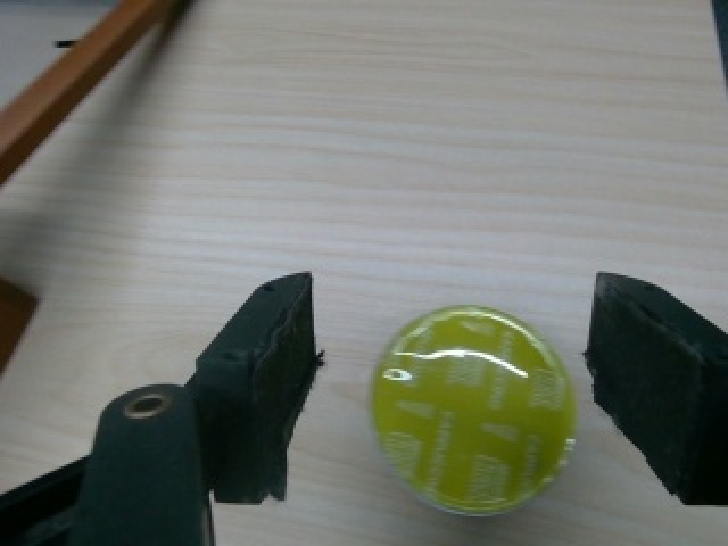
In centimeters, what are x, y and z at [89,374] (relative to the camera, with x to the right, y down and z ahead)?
(-9.9, 3.7, 18.9)

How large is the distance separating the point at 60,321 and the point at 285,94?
0.137 metres

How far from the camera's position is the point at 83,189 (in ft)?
0.761

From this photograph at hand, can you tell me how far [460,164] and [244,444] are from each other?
0.162 metres

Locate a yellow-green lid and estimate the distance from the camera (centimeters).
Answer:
[474, 410], 12.4 centimeters

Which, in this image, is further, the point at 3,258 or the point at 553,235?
the point at 3,258

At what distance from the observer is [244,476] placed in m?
0.072

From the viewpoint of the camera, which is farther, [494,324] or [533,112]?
[533,112]

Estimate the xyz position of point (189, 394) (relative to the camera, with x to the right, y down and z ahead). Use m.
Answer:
(-0.023, 0.016, 0.068)

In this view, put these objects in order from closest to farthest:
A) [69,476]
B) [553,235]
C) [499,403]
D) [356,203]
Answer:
[69,476] → [499,403] → [553,235] → [356,203]

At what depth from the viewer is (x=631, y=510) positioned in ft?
0.454

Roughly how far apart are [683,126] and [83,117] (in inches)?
10.97

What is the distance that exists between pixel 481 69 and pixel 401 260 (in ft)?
0.354

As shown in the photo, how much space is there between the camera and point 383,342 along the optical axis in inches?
6.91

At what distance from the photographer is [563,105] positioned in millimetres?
212

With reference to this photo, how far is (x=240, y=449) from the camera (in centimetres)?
7.1

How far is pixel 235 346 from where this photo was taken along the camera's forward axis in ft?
0.238

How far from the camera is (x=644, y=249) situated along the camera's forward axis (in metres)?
0.175
